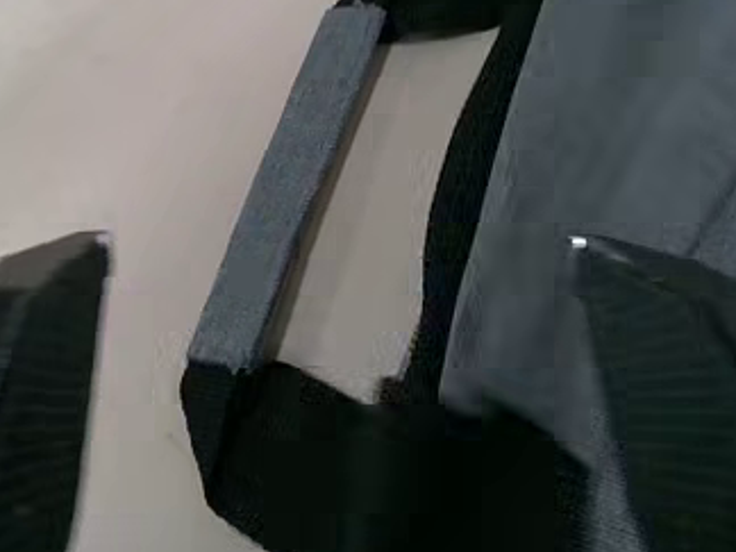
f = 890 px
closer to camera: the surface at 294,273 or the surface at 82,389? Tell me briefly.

The surface at 82,389, it seems.

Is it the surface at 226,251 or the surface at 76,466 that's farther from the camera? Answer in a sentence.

That would be the surface at 226,251.

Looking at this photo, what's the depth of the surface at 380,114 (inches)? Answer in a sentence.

The depth is 7.8 inches.

